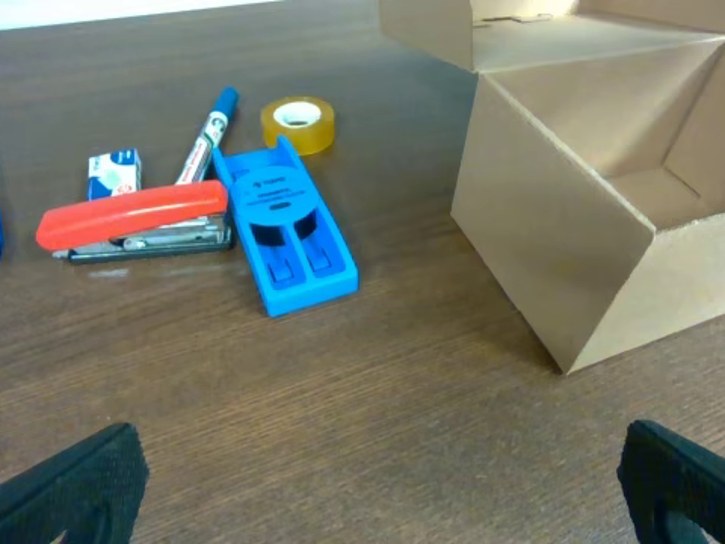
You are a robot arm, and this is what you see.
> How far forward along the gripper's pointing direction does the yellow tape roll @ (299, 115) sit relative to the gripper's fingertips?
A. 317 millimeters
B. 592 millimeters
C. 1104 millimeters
A. 317 millimeters
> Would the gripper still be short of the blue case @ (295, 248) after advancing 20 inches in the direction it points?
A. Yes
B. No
B. No
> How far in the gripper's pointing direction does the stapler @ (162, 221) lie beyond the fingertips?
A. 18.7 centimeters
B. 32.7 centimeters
A. 18.7 centimeters
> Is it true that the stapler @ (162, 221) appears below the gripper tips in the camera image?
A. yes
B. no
B. no
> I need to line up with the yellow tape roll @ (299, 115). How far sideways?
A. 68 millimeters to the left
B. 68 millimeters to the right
A. 68 millimeters to the left
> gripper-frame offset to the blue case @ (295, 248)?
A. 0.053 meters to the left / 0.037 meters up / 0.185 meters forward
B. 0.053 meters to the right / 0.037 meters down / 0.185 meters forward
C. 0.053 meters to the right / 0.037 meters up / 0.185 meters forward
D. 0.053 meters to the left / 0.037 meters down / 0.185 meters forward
D. 0.053 meters to the left / 0.037 meters down / 0.185 meters forward
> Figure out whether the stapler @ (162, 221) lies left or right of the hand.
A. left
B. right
A. left
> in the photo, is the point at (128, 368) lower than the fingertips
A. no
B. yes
A. no
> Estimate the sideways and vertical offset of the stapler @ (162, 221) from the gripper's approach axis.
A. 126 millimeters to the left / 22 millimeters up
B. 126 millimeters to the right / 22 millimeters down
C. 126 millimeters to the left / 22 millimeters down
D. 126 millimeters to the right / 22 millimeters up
C. 126 millimeters to the left / 22 millimeters down
